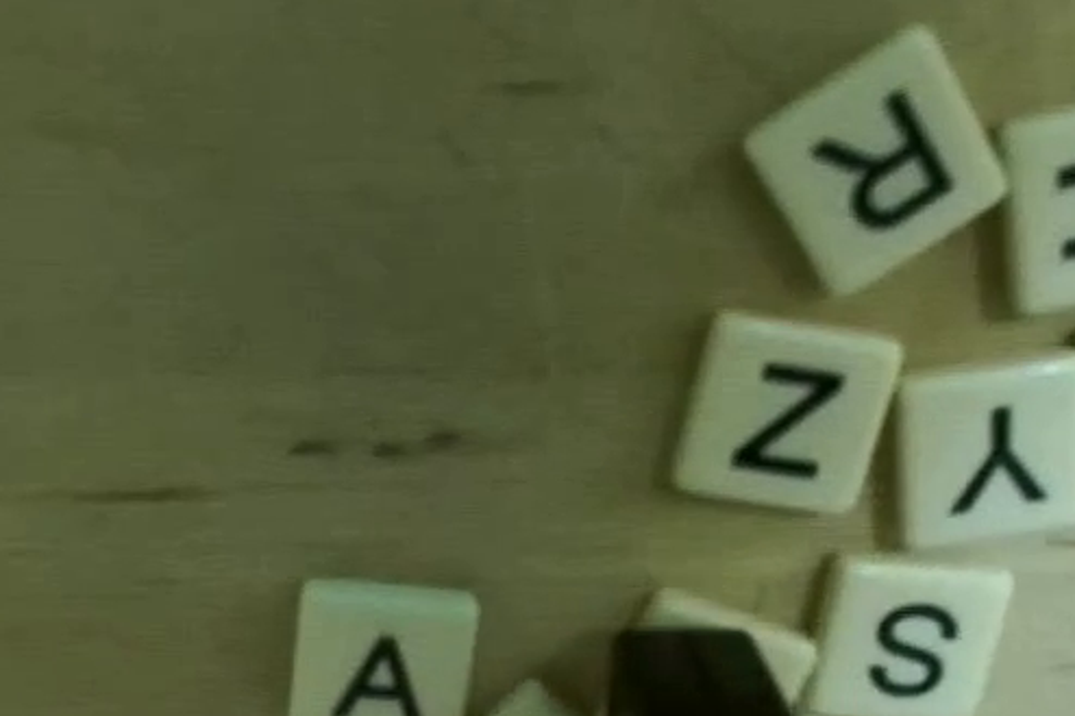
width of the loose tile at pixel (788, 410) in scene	0.8 in.
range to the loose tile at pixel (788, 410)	6.2 in.
